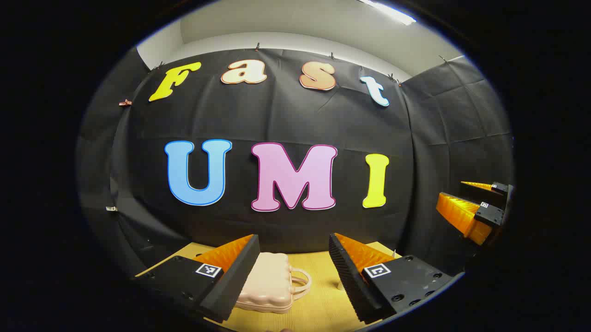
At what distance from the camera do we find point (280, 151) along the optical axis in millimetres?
611

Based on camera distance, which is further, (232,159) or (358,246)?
(232,159)

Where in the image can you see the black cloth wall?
(286, 120)

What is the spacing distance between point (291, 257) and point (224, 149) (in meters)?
0.67

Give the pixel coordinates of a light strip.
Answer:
(388, 12)

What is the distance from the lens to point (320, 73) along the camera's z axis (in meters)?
0.71

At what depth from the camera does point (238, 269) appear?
75 mm

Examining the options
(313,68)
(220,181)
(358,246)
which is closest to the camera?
(358,246)

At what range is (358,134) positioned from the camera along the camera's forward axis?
2.263ft

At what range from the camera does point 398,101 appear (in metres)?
0.77

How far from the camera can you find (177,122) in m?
0.53

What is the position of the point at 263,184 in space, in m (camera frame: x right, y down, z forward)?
(-0.123, 0.072, 0.591)

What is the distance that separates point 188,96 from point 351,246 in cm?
92.1

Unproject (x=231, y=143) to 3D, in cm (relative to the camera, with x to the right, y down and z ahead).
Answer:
(-26.5, -12.0, 57.4)

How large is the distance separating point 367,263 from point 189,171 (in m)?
0.69

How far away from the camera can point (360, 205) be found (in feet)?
2.18

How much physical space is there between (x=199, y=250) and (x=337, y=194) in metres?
0.81

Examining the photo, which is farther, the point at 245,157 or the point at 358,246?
the point at 245,157

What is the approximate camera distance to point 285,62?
686mm
